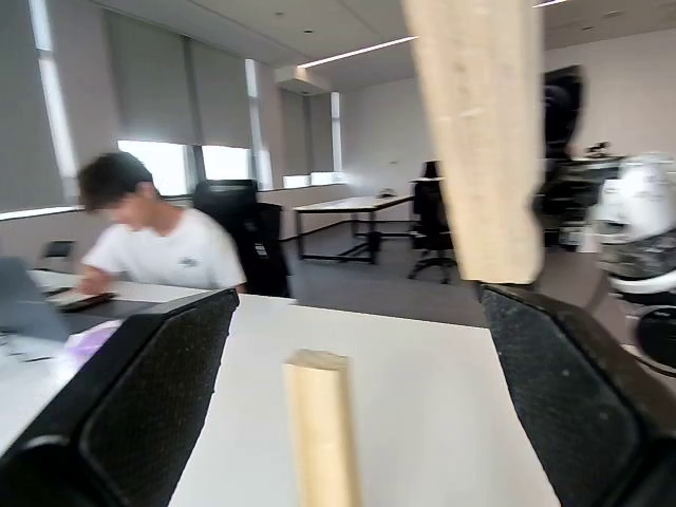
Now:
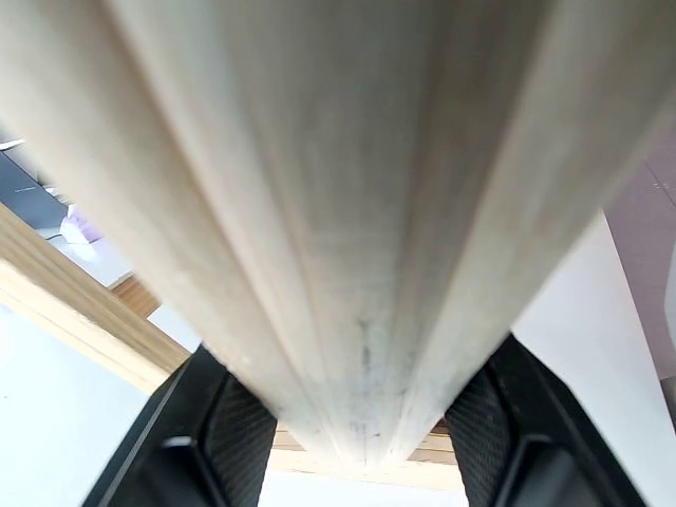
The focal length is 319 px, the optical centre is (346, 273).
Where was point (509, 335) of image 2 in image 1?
on the gripper
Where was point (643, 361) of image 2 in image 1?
out of view
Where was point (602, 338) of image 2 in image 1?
out of view
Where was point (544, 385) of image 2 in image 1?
on the gripper
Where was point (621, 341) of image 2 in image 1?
out of view
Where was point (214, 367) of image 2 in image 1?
on the gripper
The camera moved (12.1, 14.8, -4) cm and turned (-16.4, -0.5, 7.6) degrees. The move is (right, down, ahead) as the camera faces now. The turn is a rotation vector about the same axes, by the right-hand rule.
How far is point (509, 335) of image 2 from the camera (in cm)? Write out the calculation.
In image 1: it moves with the camera, so can't triangulate
Depth ≈ 6.7 cm
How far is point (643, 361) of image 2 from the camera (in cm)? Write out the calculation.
In image 1: out of view, so can't triangulate
Depth ≈ 23.0 cm
